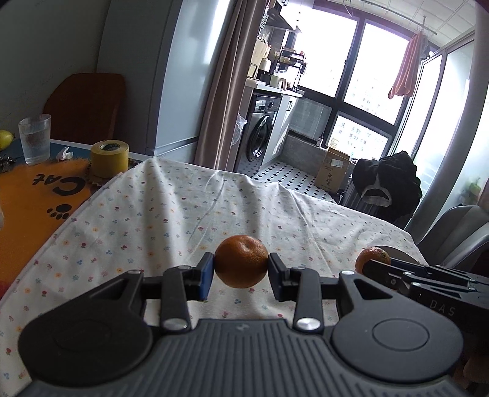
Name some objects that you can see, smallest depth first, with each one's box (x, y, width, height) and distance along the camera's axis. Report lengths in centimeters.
yellow tape roll: [90, 140, 39, 39], 36.0 cm
crumpled white tissue: [56, 147, 17, 14], 38.1 cm
brown chair: [43, 73, 82, 71], 74.6 cm
black jacket: [352, 151, 70, 72], 101.5 cm
brown curtain: [194, 0, 74, 169], 111.5 cm
brown curtain: [388, 31, 37, 68], 138.1 cm
washing machine: [233, 93, 48, 84], 166.7 cm
cardboard box: [314, 147, 36, 46], 233.7 cm

